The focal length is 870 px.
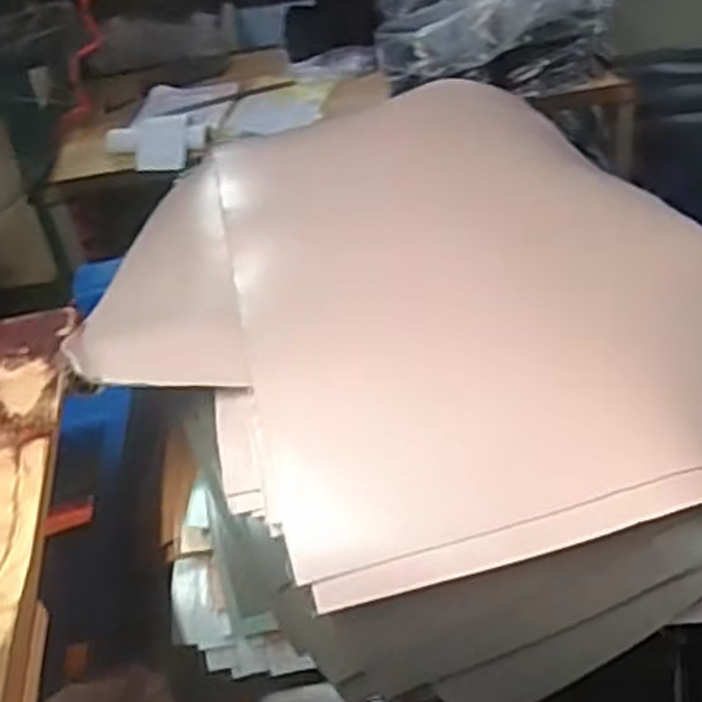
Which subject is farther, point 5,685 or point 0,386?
point 0,386

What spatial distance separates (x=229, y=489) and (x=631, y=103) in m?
1.385

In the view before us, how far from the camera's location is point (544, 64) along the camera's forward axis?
1722 millimetres

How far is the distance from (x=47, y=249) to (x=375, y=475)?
1.380 meters

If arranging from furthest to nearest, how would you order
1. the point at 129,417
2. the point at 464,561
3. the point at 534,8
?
1. the point at 534,8
2. the point at 129,417
3. the point at 464,561

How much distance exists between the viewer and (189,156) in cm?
171.5

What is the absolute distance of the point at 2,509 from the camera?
2.486 feet

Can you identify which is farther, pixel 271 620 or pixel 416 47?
pixel 416 47

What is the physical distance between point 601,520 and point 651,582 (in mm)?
80

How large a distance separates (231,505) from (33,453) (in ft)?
0.627

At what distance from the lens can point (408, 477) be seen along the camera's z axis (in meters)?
0.874

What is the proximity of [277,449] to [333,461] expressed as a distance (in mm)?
57

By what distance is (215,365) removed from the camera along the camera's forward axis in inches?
37.16

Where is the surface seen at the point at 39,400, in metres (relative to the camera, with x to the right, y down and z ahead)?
(-0.309, 0.049, 0.865)

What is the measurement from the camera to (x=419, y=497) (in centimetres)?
86.2

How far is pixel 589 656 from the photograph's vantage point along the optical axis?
858 millimetres

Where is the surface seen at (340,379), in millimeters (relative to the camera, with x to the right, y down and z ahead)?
(-12, 29, 933)

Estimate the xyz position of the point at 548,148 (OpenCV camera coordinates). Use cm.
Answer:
(30.8, -31.6, 133.8)

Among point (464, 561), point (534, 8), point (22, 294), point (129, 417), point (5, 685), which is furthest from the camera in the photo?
point (22, 294)

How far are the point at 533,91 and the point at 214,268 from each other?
94.2 centimetres

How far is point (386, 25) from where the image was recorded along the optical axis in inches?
69.07

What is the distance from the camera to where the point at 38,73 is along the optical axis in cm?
190.5

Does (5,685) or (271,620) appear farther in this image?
(271,620)
